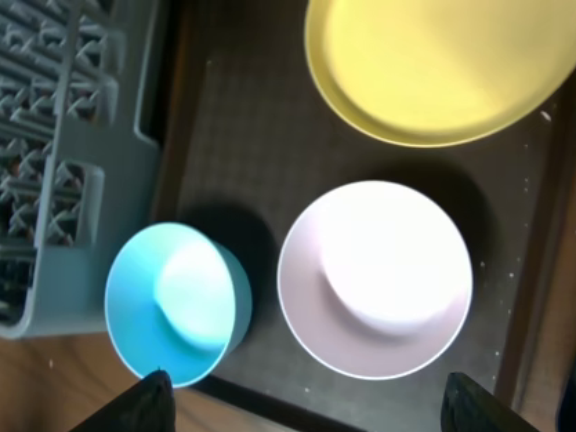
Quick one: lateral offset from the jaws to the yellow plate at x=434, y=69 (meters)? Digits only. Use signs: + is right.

0.088

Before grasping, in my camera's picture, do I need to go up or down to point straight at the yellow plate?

up

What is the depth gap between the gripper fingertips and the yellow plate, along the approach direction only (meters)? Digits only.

0.257

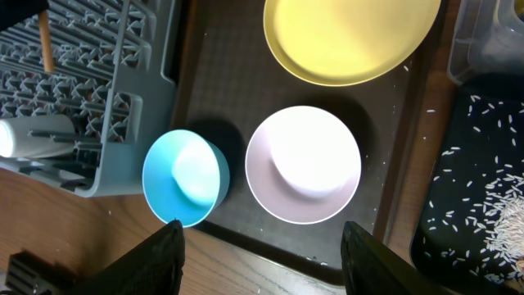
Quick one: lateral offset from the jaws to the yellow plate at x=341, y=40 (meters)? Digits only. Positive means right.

0.092

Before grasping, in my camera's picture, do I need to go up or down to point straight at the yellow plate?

up

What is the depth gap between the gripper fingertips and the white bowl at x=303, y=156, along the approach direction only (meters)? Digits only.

0.203

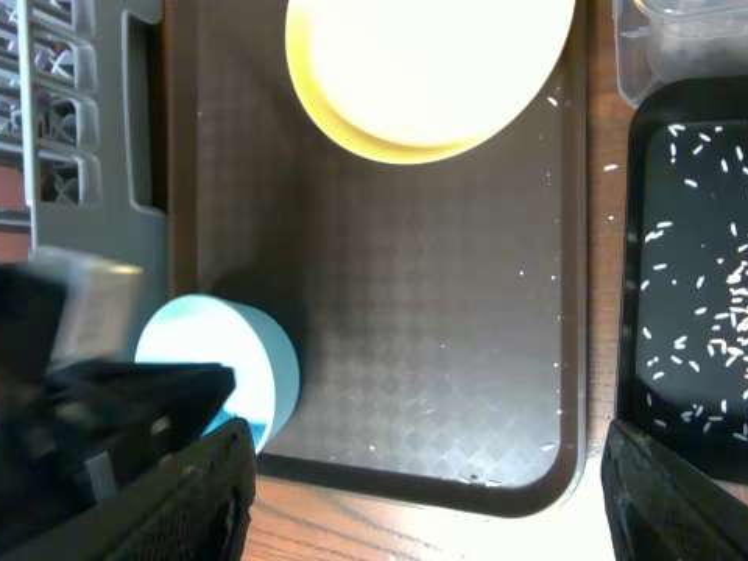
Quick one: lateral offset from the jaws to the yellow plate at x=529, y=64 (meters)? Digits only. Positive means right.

0.060

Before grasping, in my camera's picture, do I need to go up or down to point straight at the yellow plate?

up

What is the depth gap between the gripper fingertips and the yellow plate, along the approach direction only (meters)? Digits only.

0.243

